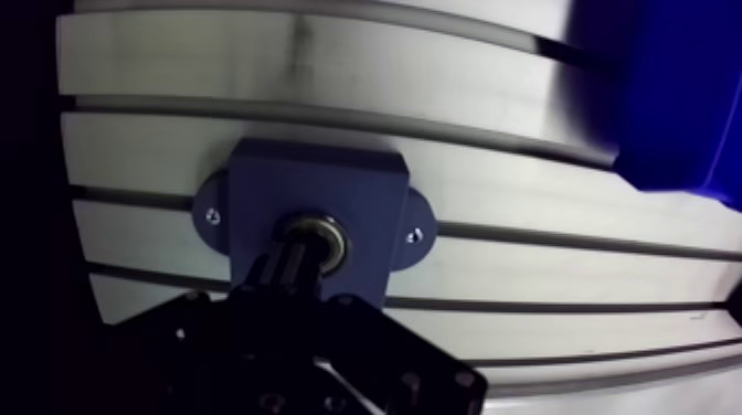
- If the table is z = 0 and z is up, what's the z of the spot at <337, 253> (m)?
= 0.03
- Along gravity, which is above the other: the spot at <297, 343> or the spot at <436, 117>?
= spot at <297, 343>
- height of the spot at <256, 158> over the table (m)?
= 0.02
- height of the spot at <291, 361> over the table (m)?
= 0.12
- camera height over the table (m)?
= 0.18
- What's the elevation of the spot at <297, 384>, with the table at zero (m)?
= 0.12
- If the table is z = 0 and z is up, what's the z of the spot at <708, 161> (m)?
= 0.07
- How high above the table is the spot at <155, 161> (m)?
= 0.00
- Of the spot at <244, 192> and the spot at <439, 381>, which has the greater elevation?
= spot at <439, 381>
